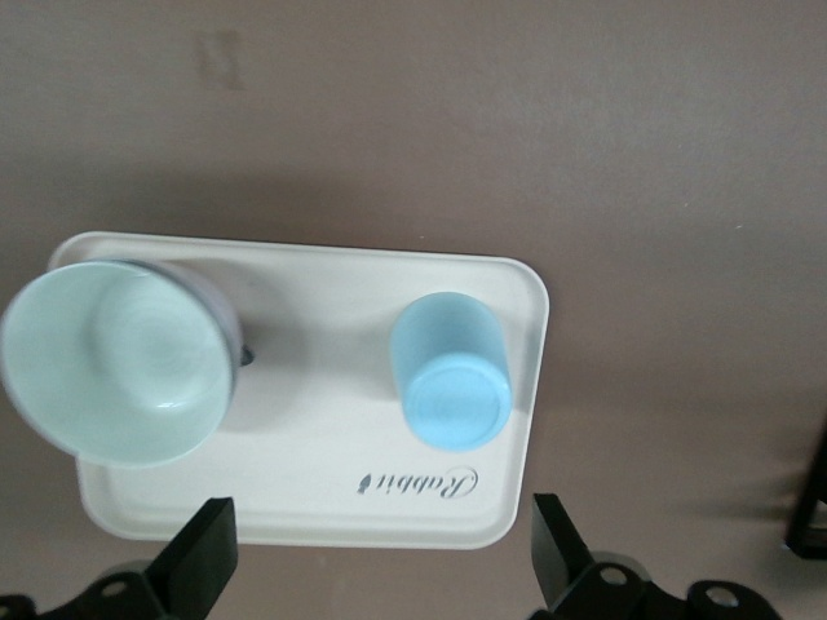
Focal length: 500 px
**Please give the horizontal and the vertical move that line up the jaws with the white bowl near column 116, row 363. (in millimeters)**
178 mm to the left, 19 mm up

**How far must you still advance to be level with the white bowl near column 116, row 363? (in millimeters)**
~149 mm

